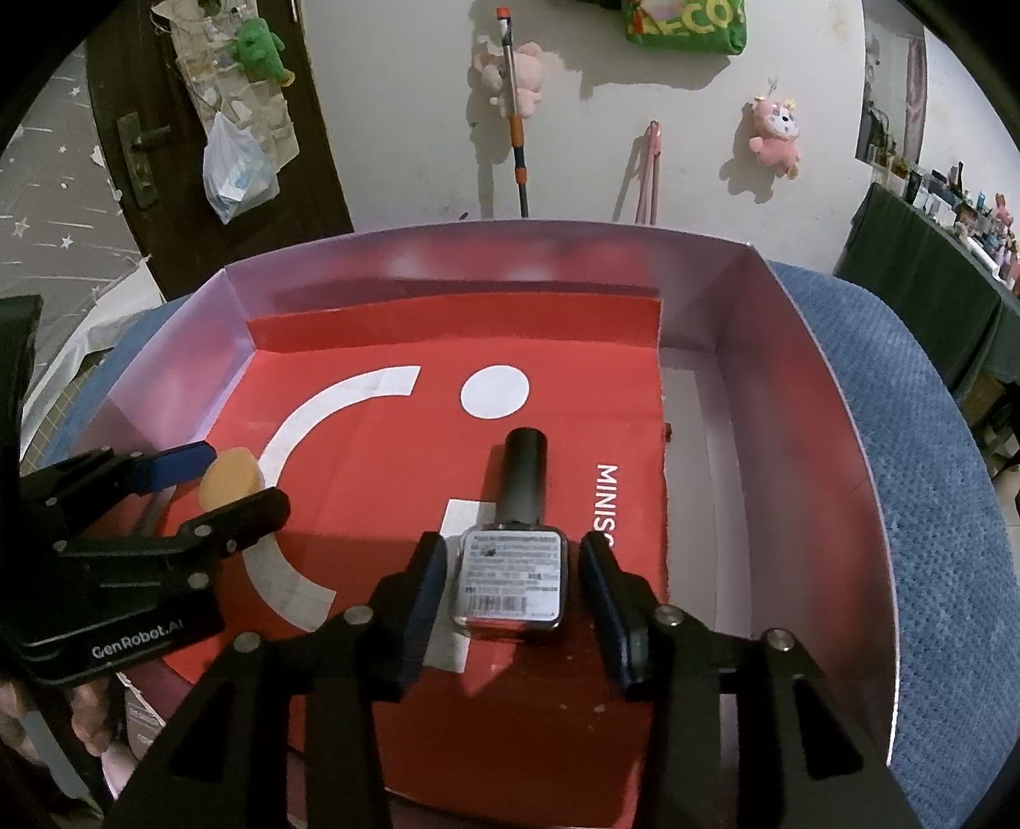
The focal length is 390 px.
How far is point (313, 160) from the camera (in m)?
0.92
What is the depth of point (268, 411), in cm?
19.5
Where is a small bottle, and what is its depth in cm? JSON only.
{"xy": [511, 577], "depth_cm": 10.7}
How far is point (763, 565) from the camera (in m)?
0.11
